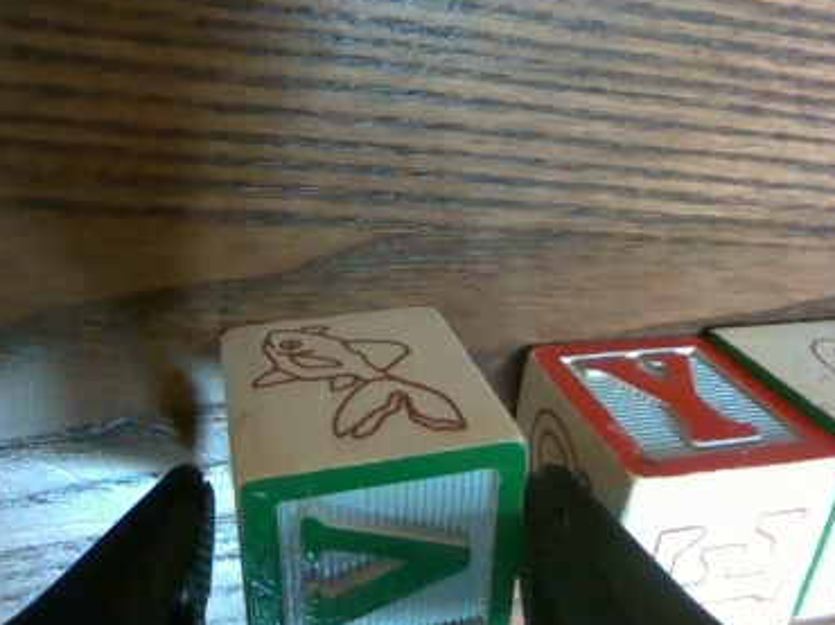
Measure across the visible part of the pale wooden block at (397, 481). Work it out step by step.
Real span ≈ 2.9 cm
Endpoints: (238, 497), (523, 469)
Span in pixels = sqrt((523 - 238)^2 + (497 - 469)^2) = 286 px
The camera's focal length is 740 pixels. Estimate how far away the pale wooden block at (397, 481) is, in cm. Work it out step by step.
Depth = focal length * real span / span in pixels = 740 * 2.9 / 286 = 7.5 cm
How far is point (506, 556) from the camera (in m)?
0.078
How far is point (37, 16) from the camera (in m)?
0.077
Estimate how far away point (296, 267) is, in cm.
9.4
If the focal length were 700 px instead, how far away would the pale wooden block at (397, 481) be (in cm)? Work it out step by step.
Depth = focal length * real span / span in pixels = 700 * 2.9 / 286 = 7.1 cm
